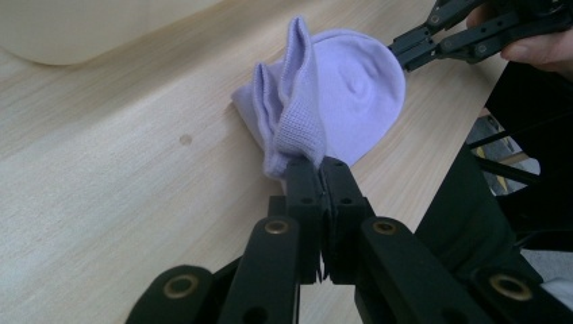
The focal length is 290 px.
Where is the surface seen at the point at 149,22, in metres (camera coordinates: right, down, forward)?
(-0.071, -0.073, 0.151)

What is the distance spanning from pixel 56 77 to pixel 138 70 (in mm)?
36

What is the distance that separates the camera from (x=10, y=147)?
0.407 ft

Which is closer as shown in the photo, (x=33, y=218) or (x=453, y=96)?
(x=33, y=218)

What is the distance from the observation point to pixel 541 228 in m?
0.41

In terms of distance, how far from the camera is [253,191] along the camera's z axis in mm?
167

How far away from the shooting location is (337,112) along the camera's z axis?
19.1cm

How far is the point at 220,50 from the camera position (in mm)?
178

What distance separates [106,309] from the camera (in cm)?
12.6

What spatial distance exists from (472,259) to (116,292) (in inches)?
13.19

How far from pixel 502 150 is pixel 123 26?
1.54m

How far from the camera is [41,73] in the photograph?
13.5cm

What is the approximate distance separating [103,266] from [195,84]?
0.335ft

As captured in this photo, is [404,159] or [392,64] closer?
[392,64]

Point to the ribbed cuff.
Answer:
(302, 128)

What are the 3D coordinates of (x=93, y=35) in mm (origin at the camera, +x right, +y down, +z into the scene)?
(-86, -57, 130)

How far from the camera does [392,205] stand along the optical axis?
0.21 m

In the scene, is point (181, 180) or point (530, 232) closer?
point (181, 180)
